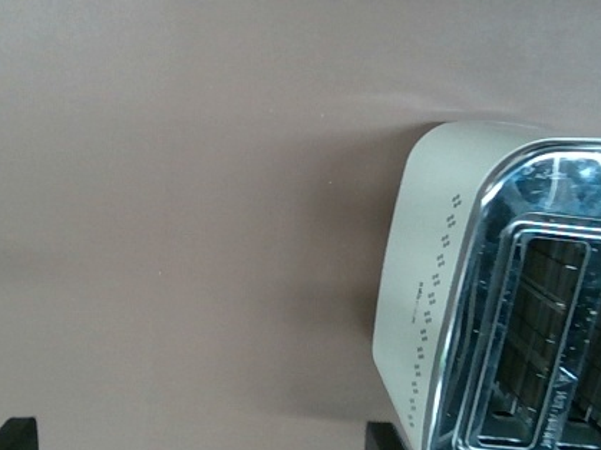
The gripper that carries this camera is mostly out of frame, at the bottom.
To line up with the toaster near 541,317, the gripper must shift right.
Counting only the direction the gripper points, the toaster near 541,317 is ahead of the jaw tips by 17.5 cm.
